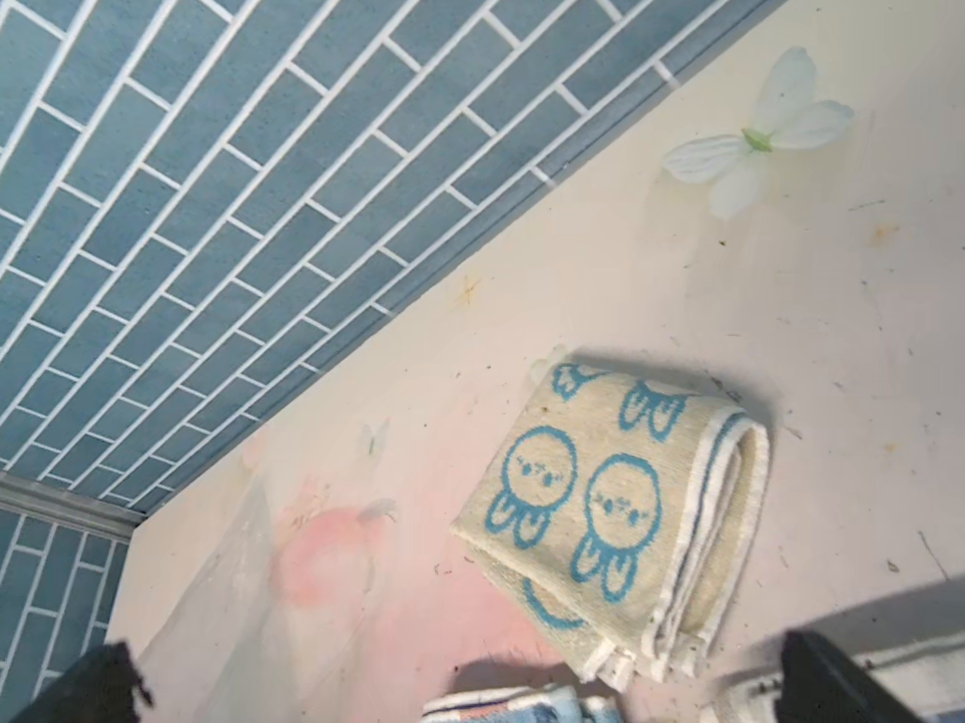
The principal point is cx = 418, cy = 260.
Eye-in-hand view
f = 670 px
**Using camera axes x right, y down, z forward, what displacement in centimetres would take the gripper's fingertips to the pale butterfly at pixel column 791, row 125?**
(21.3, -13.9, 31.2)

